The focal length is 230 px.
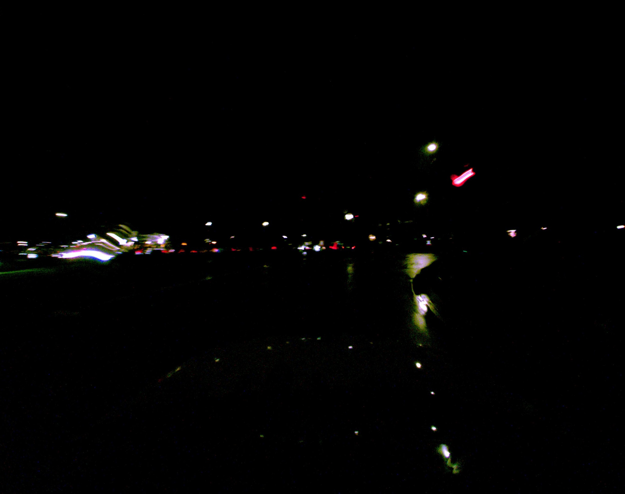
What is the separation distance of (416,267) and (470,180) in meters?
10.4

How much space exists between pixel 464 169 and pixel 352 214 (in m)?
41.0

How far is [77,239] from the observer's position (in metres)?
35.1

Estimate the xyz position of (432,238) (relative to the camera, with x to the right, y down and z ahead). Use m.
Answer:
(22.42, -1.27, 45.25)

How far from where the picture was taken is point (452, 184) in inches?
201

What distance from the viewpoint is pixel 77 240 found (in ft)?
115

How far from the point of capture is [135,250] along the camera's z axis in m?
57.7

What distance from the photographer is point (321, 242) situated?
45.7m

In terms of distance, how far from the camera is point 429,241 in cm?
4546

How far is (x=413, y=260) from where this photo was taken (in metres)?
18.1

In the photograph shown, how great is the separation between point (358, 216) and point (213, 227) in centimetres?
2732

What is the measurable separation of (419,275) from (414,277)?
0.28 metres

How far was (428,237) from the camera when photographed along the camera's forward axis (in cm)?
4550

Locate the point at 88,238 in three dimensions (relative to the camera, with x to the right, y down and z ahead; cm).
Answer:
(-3509, -110, 3596)

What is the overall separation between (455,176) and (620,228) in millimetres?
7273

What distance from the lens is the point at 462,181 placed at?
4983 mm

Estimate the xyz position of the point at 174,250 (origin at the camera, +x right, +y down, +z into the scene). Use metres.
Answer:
(-38.99, 1.27, 64.23)
